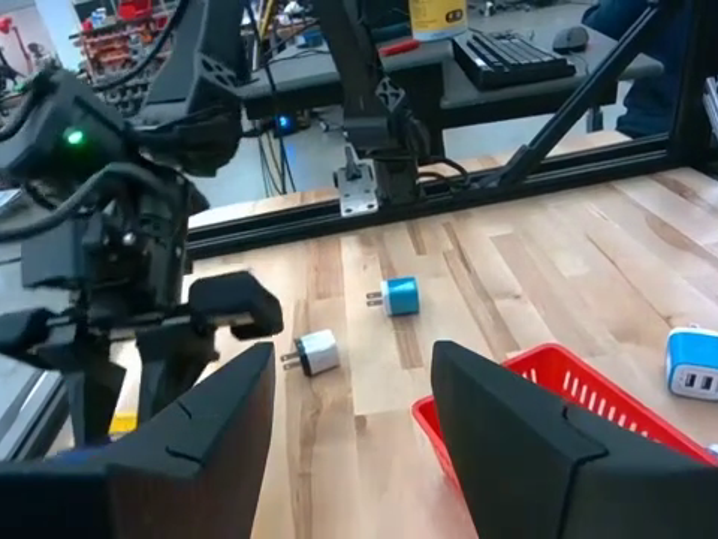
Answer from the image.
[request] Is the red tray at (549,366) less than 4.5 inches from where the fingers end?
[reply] Nope.
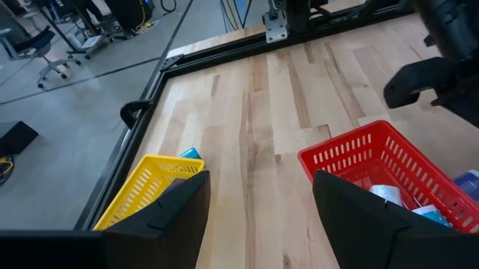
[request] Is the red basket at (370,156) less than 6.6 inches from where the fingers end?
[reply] Nope.
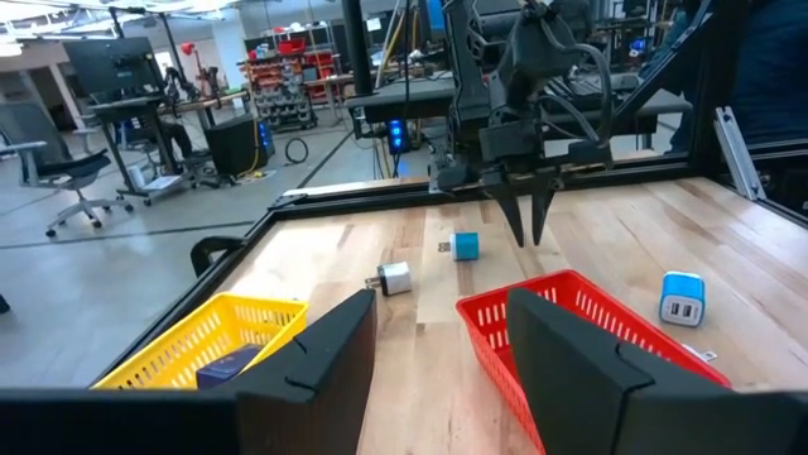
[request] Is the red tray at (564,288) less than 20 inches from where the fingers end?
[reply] Yep.
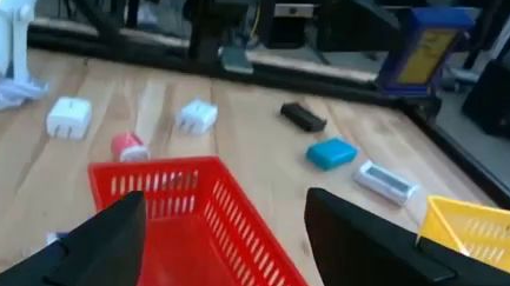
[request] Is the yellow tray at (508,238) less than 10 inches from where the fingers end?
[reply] Nope.
